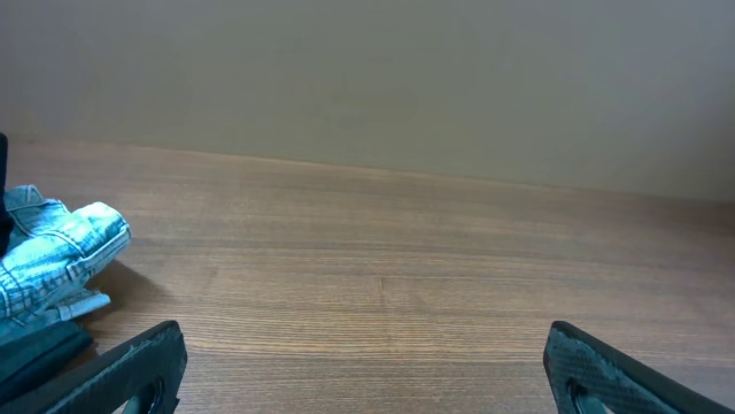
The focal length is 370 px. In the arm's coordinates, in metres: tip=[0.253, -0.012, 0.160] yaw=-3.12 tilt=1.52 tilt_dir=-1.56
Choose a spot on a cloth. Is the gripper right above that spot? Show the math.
Cloth: pixel (64, 245)
Spot straight below the gripper: below the picture
Offset right in the picture ≈ -0.199 m
Offset up in the picture ≈ 0.145 m
Picture right, in the arm's axes = (cos(yaw), sin(yaw)) = (cos(-3.12), sin(-3.12)) = (-1.000, -0.022)
Picture up, in the arm's axes = (-sin(yaw), cos(yaw)) = (0.022, -1.000)
Move = offset right × picture right + offset up × picture up = -0.199 × (-1.000, -0.022) + 0.145 × (0.022, -1.000) = (0.202, -0.141) m
Goal = tip + move = (0.253, -0.012) + (0.202, -0.141) = (0.455, -0.153) m
Distance to move = √(0.202² + (-0.141)²) = 0.246 m
Lined up (within 0.02 m)? 0.246 ≥ 0.02, so no
